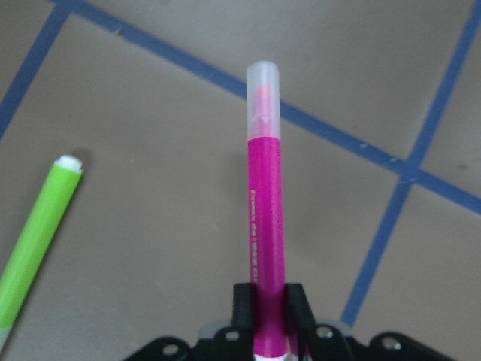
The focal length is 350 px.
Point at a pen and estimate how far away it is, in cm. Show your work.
Position in the image: (266, 227)
Opposite edges: (249, 211), (282, 210)
Span in pixels = sqrt((282 - 249)^2 + (211 - 210)^2) = 33 px
Real span ≈ 1.4 cm
Distance from the camera = focal length * real span / span in pixels = 350 * 1.4 / 33 = 14.8 cm
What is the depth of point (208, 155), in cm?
21.3
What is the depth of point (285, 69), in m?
0.222
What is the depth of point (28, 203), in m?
0.202
